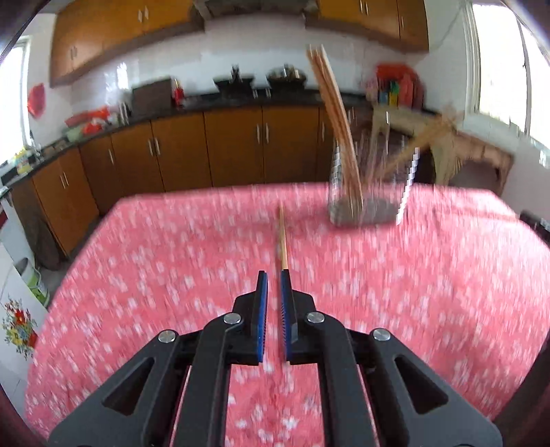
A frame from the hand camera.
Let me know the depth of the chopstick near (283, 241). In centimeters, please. Along the camera's viewing axis, the chopstick near (283, 241) is 29.4 cm out.
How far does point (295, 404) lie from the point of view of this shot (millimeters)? The distance from the camera to point (295, 404) is 125 mm.
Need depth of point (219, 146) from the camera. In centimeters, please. Point (219, 146) is at a depth of 130.0 cm.
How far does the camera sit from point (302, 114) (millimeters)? The distance from the camera to point (302, 114) is 1233 mm.
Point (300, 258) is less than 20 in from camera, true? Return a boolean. True
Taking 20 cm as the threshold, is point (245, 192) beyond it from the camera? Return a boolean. True
